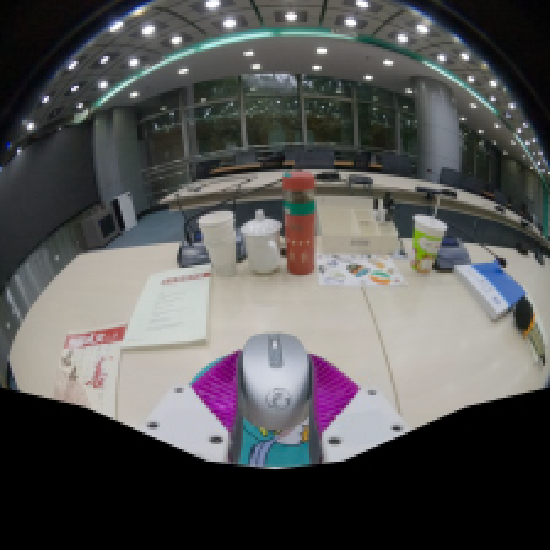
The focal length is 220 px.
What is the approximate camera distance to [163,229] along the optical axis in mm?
3052

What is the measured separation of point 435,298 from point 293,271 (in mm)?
341

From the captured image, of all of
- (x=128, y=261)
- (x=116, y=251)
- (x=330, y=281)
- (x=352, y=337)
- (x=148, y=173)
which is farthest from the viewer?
(x=148, y=173)

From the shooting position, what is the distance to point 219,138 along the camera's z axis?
160.04 inches

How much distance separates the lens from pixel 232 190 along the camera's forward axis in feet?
4.98

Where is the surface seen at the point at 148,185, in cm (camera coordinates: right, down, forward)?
(-315.0, -220.9, 431.7)

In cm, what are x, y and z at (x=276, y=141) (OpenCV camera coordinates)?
(2.0, -302.6, 421.9)

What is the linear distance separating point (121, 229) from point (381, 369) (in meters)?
4.61

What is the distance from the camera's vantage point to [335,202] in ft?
2.00

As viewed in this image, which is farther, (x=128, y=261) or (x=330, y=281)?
(x=128, y=261)

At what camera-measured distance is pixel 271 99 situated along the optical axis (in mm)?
3613

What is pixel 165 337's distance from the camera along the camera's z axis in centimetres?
33.7

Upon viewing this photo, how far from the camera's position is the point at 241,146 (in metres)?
4.21

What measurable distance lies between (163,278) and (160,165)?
5114 millimetres

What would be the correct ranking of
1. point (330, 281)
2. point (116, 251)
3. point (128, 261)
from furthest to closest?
point (116, 251) → point (128, 261) → point (330, 281)

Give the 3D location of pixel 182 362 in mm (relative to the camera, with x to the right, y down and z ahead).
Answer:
(-150, 142, 305)

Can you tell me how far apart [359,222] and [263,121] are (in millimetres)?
4737

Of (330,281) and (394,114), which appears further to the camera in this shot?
(394,114)

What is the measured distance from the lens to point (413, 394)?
0.22 metres

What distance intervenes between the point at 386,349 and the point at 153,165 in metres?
5.68

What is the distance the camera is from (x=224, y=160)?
14.280 feet

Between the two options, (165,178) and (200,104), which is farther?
(165,178)

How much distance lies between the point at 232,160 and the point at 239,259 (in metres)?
4.67
